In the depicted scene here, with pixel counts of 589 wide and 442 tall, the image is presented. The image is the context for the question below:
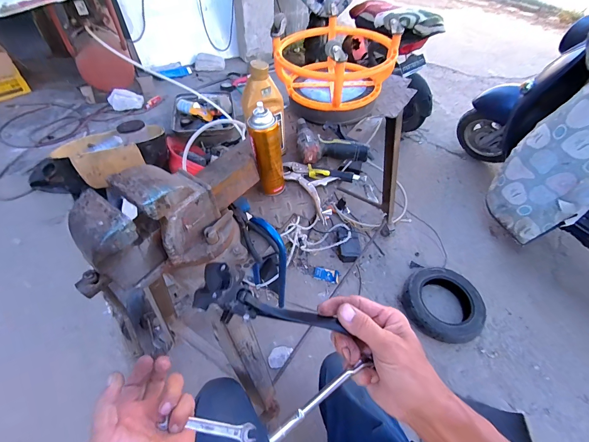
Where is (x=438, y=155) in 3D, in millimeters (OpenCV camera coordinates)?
(896, -406, 1806)

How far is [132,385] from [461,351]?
1.157 meters

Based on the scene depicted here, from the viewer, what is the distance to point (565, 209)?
1.154 meters

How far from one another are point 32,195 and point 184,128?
606mm

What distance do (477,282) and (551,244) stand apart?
0.504 meters

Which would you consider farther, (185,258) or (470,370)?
(470,370)

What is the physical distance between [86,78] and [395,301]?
1.681 meters

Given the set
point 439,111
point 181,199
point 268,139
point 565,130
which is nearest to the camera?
point 181,199

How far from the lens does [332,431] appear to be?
1.980 ft

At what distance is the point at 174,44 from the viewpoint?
1.653 metres

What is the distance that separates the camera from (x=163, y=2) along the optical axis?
153.9 centimetres

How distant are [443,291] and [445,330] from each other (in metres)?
0.200

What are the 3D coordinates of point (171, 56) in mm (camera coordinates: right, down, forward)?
(-707, -943, 1670)

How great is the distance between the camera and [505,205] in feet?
4.347

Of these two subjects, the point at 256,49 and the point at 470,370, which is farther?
the point at 256,49

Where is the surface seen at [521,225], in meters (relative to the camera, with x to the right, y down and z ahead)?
(1.001, 0.021, 1.281)

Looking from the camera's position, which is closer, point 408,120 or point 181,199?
point 181,199

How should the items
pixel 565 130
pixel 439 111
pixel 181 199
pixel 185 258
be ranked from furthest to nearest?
pixel 439 111 → pixel 565 130 → pixel 185 258 → pixel 181 199

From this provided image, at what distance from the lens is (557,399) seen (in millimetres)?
1025

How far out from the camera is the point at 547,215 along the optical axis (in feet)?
3.919

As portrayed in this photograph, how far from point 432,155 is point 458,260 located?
2.491ft

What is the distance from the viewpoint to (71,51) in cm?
121.2

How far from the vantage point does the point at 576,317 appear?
122.9 centimetres
